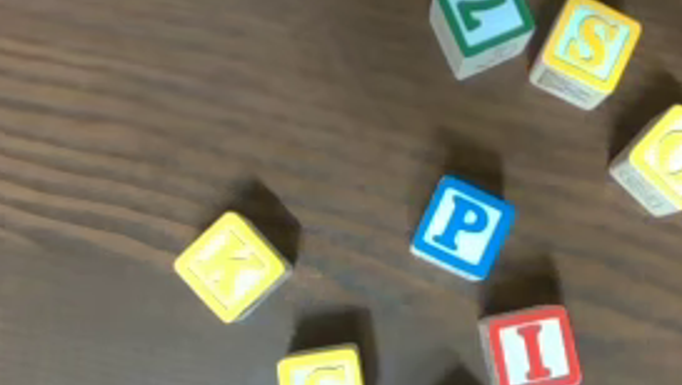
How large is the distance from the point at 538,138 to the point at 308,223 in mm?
100

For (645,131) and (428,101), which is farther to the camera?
(428,101)

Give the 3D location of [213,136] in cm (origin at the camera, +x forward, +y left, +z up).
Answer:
(33.7, 5.0, 2.2)

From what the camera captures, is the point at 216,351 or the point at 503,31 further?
the point at 216,351

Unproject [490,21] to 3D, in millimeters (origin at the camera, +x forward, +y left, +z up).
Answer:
(305, -56, 63)

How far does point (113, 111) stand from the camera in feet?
1.117

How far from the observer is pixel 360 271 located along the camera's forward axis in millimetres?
327

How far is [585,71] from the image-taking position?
11.88 inches

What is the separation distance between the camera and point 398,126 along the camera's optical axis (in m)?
0.333

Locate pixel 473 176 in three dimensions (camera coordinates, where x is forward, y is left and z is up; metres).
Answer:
(0.329, -0.054, 0.006)

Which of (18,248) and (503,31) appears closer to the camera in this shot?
(503,31)

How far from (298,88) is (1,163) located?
0.123 meters

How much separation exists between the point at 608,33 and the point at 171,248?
0.189 m

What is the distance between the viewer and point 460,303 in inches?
12.71

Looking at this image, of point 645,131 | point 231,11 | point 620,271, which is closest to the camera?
point 645,131

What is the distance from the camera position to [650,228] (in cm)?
32.2

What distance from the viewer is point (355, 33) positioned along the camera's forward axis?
33.9cm

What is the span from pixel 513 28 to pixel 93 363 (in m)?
0.209

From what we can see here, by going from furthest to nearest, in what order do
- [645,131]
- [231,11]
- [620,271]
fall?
1. [231,11]
2. [620,271]
3. [645,131]

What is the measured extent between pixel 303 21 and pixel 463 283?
0.409ft

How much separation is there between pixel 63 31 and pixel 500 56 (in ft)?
0.578

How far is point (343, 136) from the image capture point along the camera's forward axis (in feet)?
1.096

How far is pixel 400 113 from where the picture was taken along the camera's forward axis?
0.334 meters
